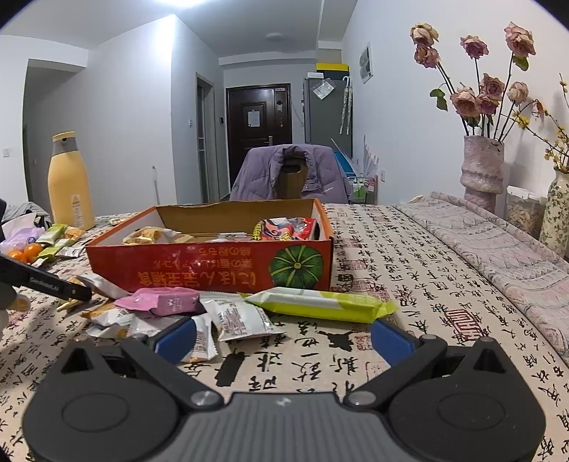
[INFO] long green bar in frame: 1
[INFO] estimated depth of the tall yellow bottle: 57.1 cm
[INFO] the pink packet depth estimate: 22.0 cm
